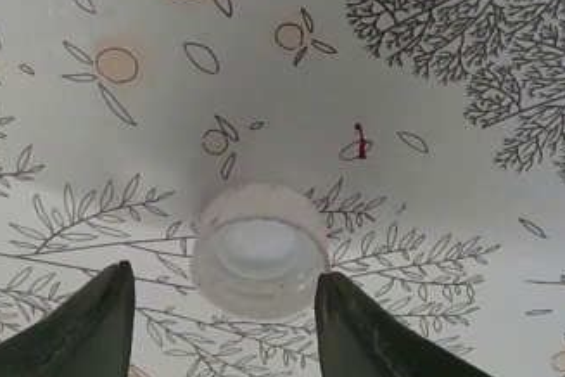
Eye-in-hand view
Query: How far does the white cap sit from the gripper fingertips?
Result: Around 0.011 m, I'd say.
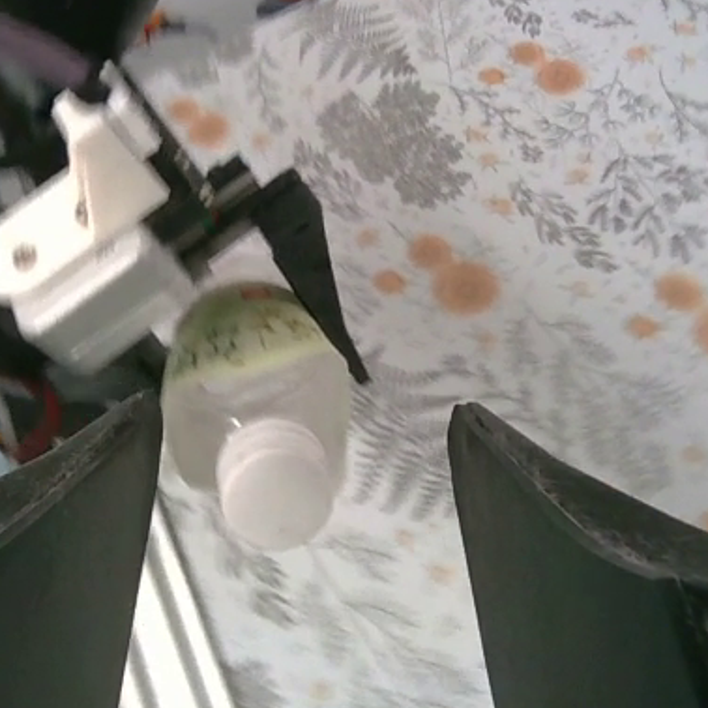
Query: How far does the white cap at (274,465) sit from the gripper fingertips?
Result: Around 0.044 m, I'd say.
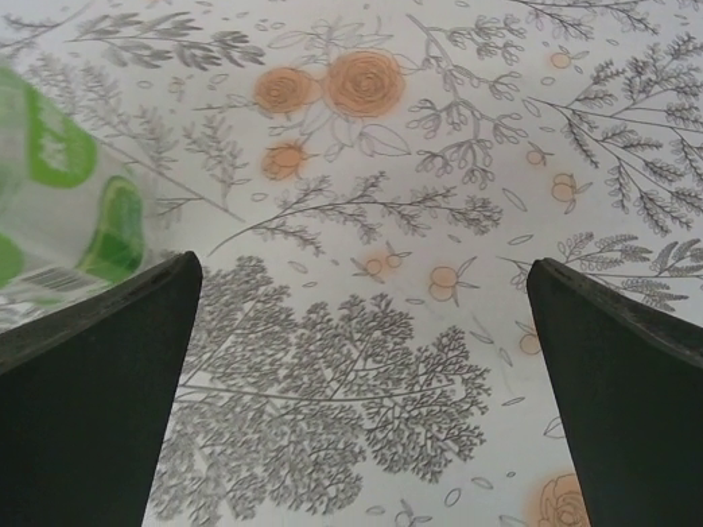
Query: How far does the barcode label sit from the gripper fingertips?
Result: Around 0.114 m, I'd say.
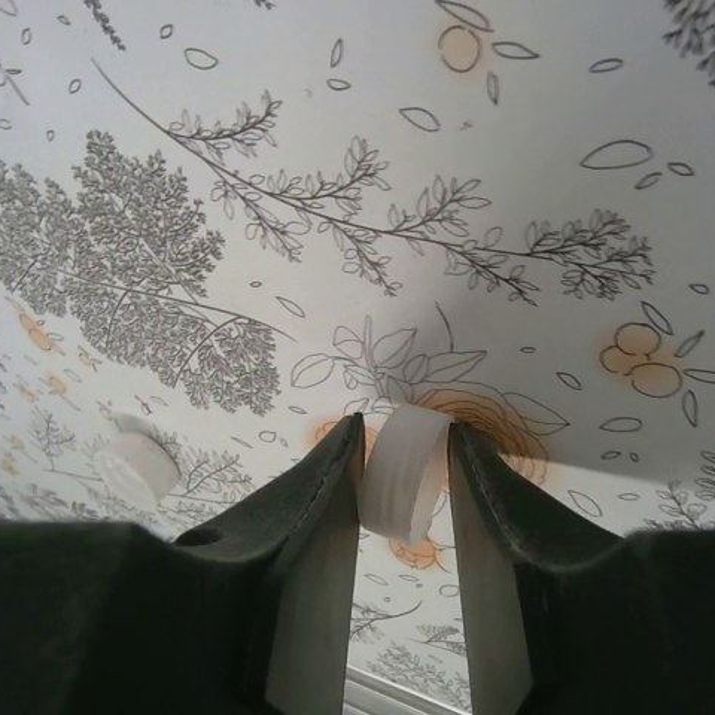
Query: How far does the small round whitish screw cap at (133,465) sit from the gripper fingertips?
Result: Around 0.127 m, I'd say.
